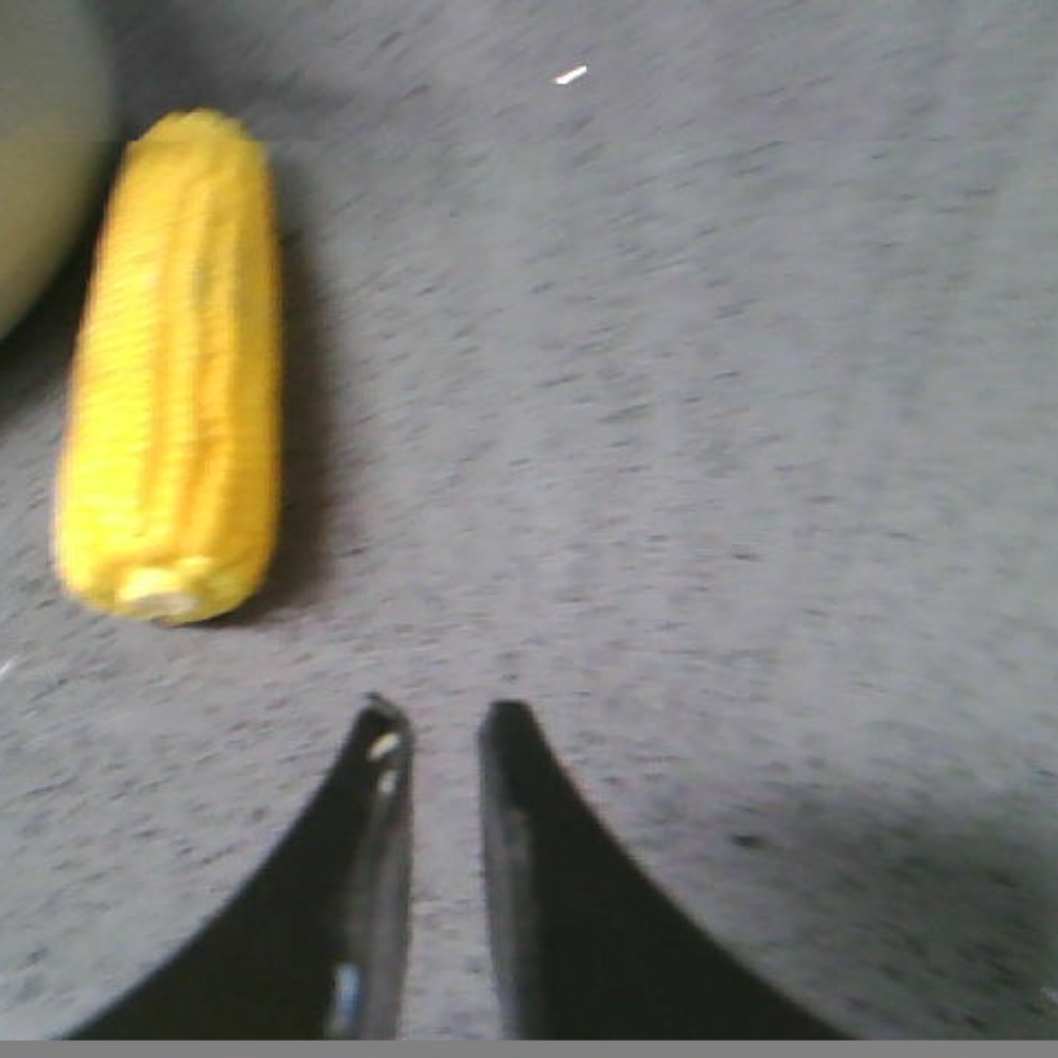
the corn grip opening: 48 mm
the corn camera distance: 239 mm
